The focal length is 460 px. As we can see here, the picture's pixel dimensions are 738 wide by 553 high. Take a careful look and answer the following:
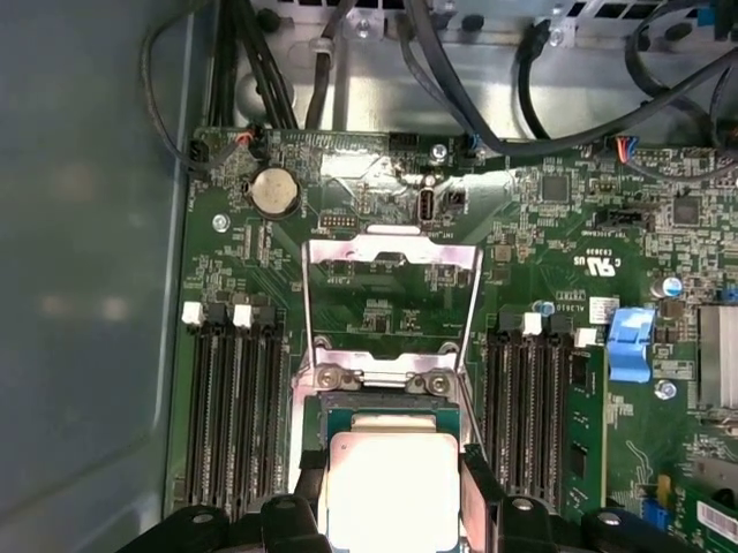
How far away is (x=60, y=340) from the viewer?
0.13m

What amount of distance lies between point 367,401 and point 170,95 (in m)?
0.15

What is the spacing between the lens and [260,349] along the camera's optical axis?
19.4 centimetres

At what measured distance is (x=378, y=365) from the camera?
0.615 feet

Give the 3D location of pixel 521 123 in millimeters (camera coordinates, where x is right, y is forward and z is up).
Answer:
(74, 216, 75)

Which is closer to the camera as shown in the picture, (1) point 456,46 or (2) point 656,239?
(2) point 656,239

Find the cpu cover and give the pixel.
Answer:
[347, 244]

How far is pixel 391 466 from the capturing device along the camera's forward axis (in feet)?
0.48

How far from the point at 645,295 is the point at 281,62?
0.20 m

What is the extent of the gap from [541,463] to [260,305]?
133mm

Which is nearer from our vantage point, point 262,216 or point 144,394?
point 144,394

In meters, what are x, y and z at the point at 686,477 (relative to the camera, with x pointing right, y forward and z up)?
(0.128, 0.182, -0.079)

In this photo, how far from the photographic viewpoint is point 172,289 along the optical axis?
19.4cm

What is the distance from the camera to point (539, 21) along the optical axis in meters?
0.21

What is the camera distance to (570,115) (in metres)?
0.22

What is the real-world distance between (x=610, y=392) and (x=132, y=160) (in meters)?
0.21

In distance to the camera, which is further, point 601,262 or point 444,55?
point 601,262

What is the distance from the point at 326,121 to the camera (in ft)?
0.72
